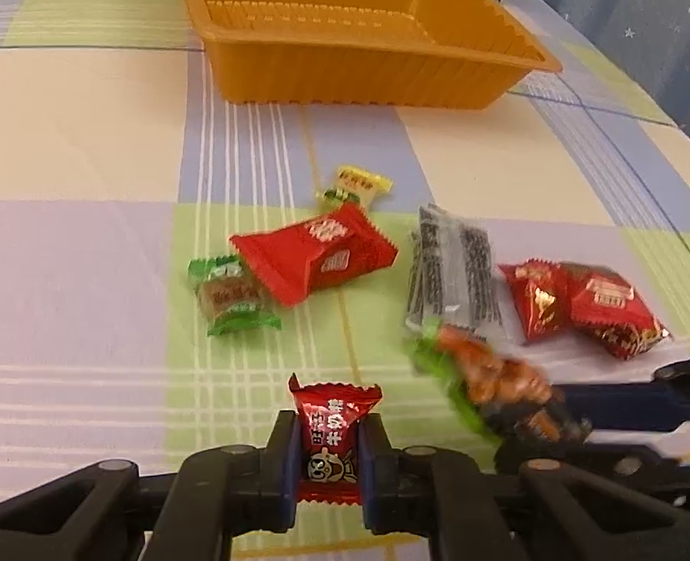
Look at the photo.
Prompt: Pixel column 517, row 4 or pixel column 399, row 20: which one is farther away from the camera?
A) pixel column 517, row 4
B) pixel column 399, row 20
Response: A

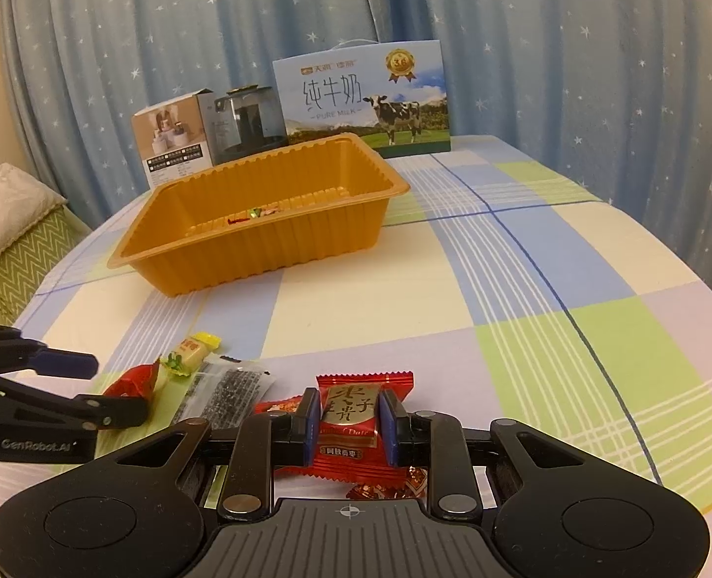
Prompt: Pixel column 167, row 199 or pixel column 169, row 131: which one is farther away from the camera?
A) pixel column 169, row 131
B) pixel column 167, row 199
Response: A

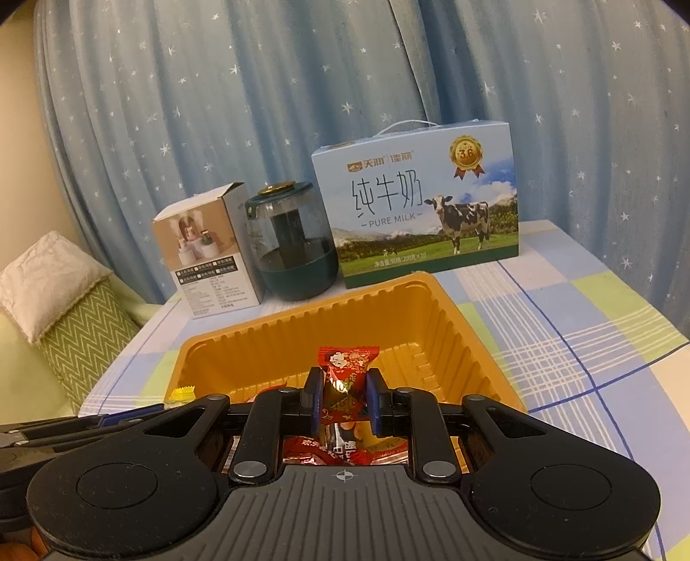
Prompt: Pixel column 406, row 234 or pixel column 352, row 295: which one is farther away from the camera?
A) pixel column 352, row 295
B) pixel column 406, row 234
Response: B

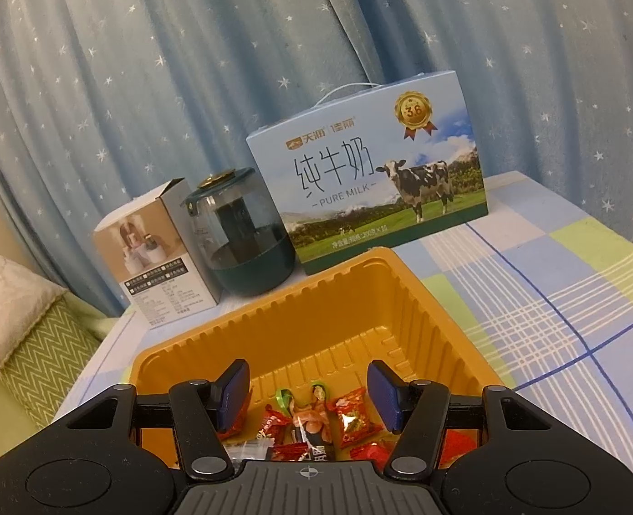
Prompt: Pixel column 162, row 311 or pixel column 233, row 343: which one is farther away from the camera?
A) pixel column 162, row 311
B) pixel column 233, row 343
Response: A

